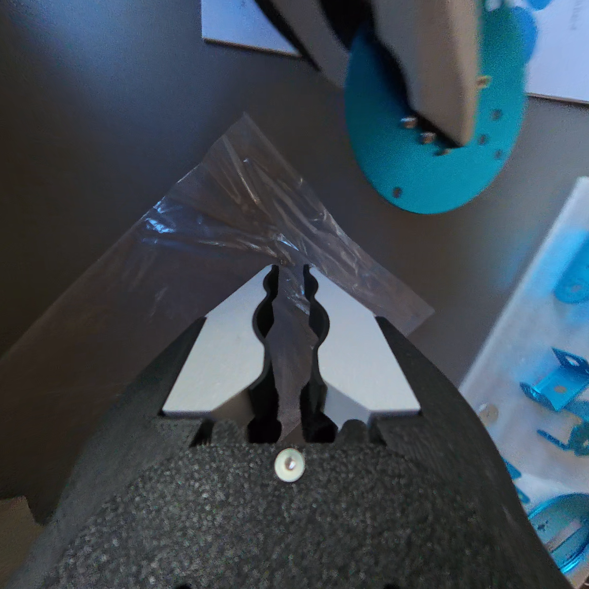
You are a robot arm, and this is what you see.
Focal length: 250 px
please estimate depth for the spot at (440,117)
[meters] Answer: That's 0.089 meters.
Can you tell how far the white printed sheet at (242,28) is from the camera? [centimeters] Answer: Roughly 14.1 centimeters.
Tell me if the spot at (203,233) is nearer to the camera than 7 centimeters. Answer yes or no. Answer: no
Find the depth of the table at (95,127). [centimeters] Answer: It's roughly 13.9 centimeters from the lens.
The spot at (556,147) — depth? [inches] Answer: 7.3 inches from the camera.
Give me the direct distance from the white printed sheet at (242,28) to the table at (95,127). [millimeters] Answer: Somewhere around 100 millimeters.
